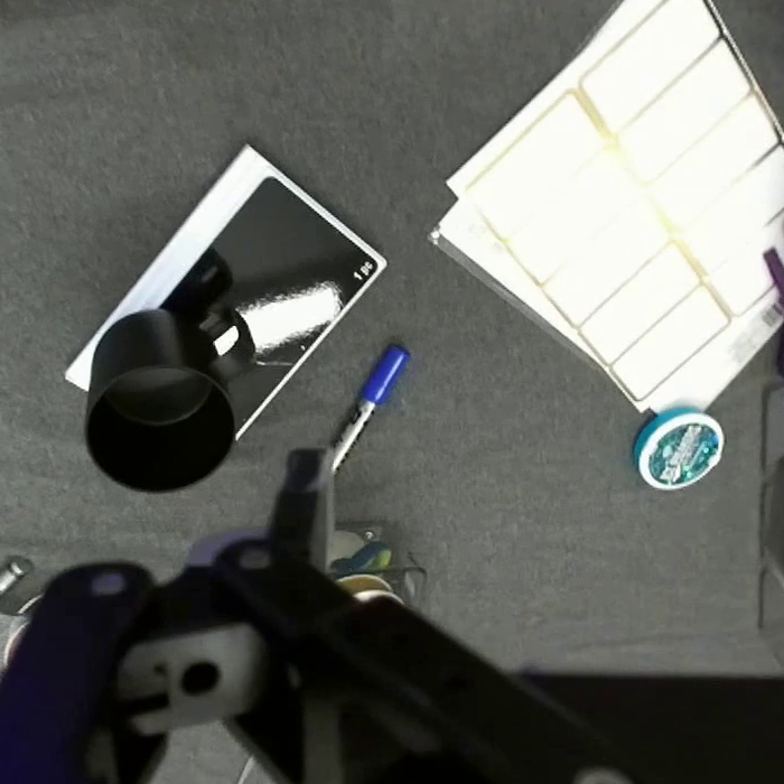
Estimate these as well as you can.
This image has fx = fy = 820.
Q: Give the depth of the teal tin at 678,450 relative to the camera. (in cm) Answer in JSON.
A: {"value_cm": 74.5}
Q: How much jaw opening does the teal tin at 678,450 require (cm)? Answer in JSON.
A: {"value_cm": 8.2}
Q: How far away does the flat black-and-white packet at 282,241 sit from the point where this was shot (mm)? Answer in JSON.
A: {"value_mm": 545}
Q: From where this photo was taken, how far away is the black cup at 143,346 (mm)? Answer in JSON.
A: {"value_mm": 471}
